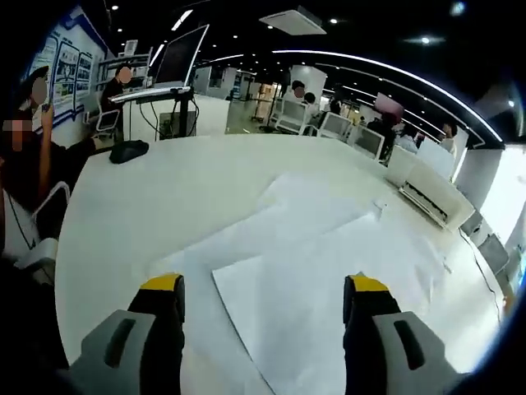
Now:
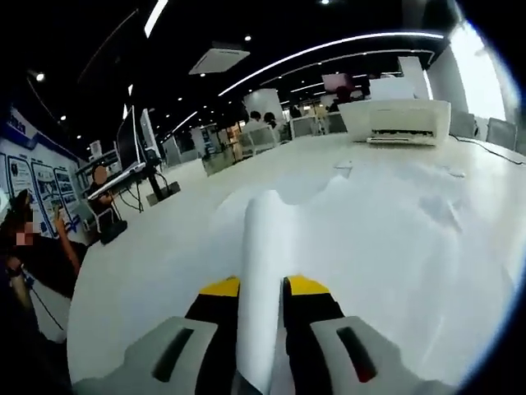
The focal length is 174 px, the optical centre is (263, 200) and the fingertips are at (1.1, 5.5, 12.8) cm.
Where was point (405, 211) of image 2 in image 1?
[404, 270]
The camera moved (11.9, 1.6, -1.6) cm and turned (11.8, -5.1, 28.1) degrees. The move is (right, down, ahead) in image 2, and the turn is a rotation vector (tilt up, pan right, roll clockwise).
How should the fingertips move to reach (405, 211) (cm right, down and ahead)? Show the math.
In image 1: (404, 270)
Lens distortion: too large to triangulate
Estimated depth ≈ 14.5 cm
Right of the camera ≈ 15.8 cm
Down from the camera ≈ 1.3 cm
Offset = (right, down, depth) − fingertips = (15.8, 1.3, 14.5) − (1.1, 5.5, 12.8) = (14.7, -4.2, 1.7) cm
Between the fingers? no
